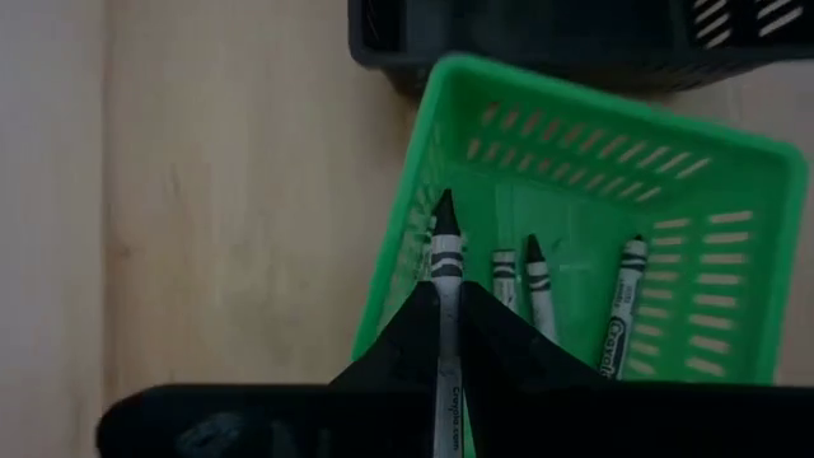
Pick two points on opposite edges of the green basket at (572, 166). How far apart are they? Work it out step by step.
True size ≈ 11.4 cm
Edges: (394, 204), (789, 271)
Size in the image = √((789 − 394)² + (271 − 204)²) = 401 px
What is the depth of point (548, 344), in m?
0.07
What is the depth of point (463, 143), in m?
0.16
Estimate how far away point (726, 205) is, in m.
0.13
